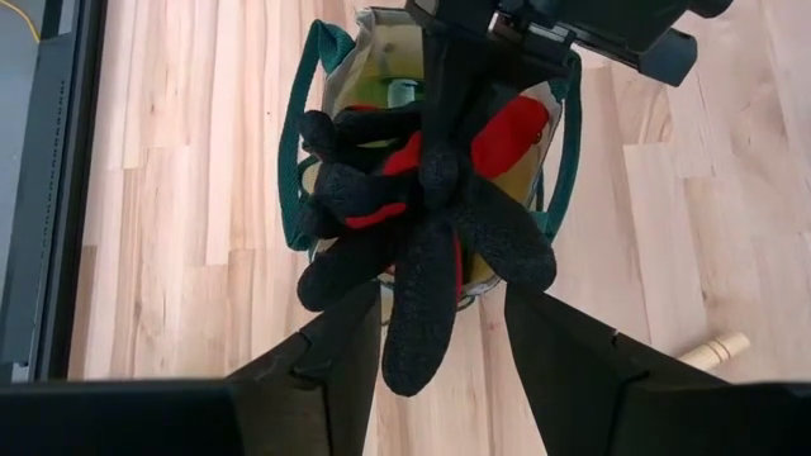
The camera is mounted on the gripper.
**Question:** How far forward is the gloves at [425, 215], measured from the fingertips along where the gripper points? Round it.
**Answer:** Around 3 inches to go.

